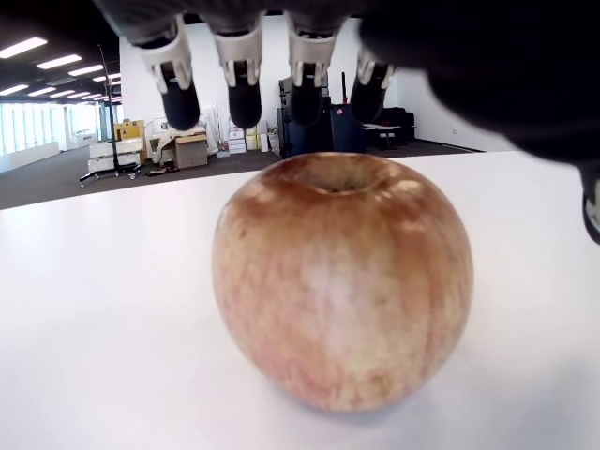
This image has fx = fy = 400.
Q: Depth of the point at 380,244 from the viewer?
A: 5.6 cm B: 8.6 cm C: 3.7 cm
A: B
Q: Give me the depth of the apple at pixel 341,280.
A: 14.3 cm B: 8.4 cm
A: B
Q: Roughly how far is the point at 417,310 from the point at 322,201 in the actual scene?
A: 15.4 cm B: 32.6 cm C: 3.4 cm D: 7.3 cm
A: C
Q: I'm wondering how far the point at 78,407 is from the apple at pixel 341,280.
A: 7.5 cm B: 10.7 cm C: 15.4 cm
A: B
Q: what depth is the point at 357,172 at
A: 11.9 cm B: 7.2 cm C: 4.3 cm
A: A
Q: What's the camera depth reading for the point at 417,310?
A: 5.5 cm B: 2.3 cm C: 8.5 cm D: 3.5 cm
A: C
